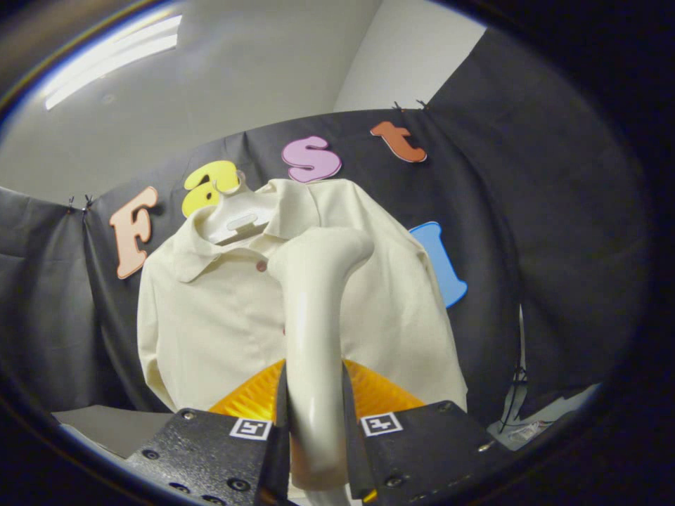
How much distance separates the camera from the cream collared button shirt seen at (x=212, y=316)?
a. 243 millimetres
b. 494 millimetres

a

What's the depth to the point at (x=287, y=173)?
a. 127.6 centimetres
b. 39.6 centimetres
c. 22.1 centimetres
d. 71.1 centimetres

d

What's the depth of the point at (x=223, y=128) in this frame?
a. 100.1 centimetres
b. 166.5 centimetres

b

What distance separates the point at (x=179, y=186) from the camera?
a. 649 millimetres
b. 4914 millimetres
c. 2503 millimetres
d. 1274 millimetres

a

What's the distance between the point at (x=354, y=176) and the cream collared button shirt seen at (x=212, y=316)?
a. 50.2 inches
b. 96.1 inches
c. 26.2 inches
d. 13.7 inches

c

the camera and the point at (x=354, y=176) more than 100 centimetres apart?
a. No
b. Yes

a

